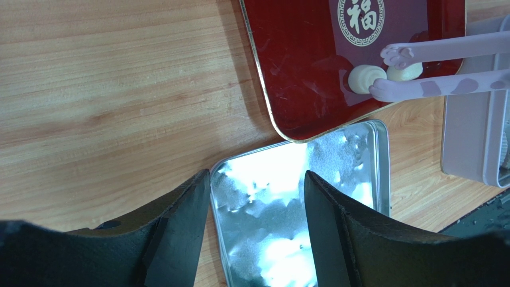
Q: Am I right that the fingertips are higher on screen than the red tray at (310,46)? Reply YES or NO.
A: NO
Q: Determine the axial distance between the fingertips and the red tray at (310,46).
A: 4.7 in
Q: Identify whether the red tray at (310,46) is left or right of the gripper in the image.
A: Right
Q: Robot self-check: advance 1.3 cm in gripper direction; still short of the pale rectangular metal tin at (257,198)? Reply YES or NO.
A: YES
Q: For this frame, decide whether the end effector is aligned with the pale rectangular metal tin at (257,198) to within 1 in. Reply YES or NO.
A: NO
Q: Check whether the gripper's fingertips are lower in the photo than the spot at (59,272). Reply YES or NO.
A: NO
